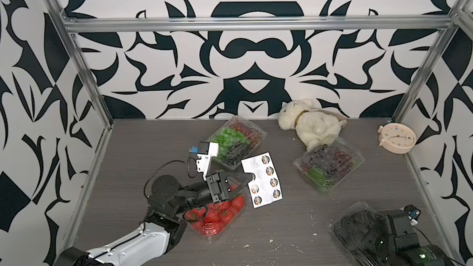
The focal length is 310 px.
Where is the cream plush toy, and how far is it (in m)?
(316, 125), 1.063 m
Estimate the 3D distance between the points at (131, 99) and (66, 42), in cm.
29.2
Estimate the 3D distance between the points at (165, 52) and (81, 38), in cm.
26.8
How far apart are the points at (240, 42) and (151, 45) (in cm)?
29.7
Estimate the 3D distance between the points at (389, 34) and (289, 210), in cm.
65.9
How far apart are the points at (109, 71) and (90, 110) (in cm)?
17.8
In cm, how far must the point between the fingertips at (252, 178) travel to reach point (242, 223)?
28.8
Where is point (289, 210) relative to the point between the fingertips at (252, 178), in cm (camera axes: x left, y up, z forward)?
-12.8, -12.6, 26.7
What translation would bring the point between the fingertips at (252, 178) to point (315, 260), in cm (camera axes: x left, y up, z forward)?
-18.9, -25.1, 16.8
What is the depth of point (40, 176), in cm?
87.1
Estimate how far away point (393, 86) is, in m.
1.14
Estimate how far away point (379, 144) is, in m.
1.14
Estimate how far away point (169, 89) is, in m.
1.16
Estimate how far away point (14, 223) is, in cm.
75.9
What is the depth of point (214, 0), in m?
0.91
